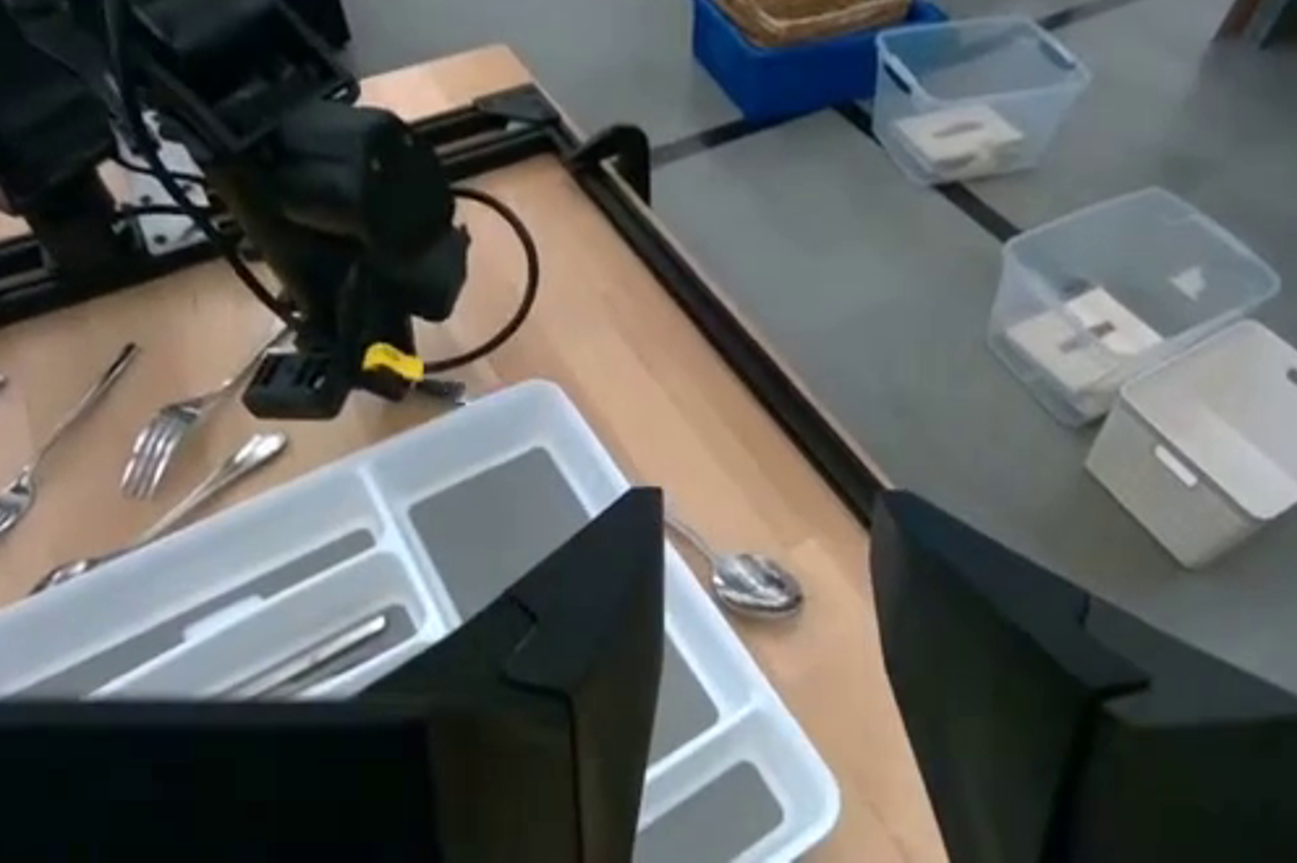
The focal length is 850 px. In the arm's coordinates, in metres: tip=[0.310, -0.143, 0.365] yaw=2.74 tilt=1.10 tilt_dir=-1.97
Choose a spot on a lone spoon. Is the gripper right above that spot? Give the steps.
Lone spoon: at (736, 574)
Where the gripper would land: below the picture
Offset right in the picture ≈ 0.015 m
Offset up in the picture ≈ 0.201 m
Picture right, in the arm's axes = (cos(yaw), sin(yaw)) = (cos(2.74), sin(2.74)) = (-0.920, 0.391)
Picture up, in the arm's axes = (-sin(yaw), cos(yaw)) = (-0.391, -0.920)
Move = offset right × picture right + offset up × picture up = 0.015 × (-0.920, 0.391) + 0.201 × (-0.391, -0.920) = (-0.092, -0.179) m
New position = tip + move = (0.310, -0.143) + (-0.092, -0.179) = (0.218, -0.322) m
Length of the move = √((-0.092)² + (-0.179)²) = 0.201 m
Lined up (within 0.02 m)? 0.201 ≥ 0.02, so no
